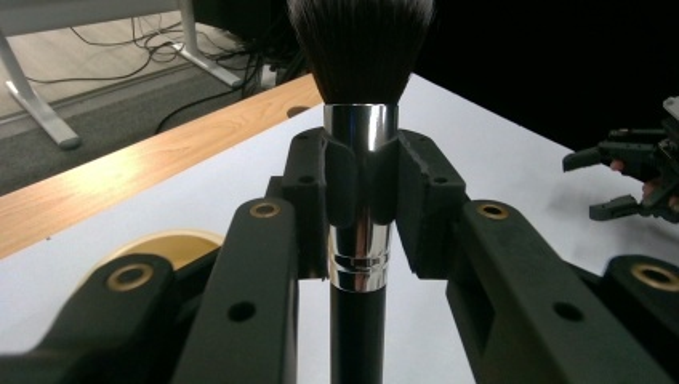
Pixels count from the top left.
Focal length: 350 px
Prompt: What's the camera depth reading for the surface at (157, 175)? [cm]
Response: 40.2 centimetres

Prompt: What's the z-distance of the surface at (505, 159) from the camera? [cm]
Response: 50.1 centimetres

Prompt: What distance is the surface at (216, 50) from the camera at? [cm]
Response: 201.0 centimetres

Prompt: Tell me how much more distant the surface at (599, 188) is than the surface at (457, 346). [cm]
Response: 19.5 centimetres

Prompt: Tell me how far into the scene the surface at (623, 280) sits, measured from the camera. [cm]
Response: 6.3 centimetres

Prompt: From the camera, how far is the surface at (646, 285)? [cm]
Response: 6.2 centimetres

Prompt: Tell me the distance between the surface at (216, 50) and the surface at (623, 280). [cm]
Response: 225.4 centimetres

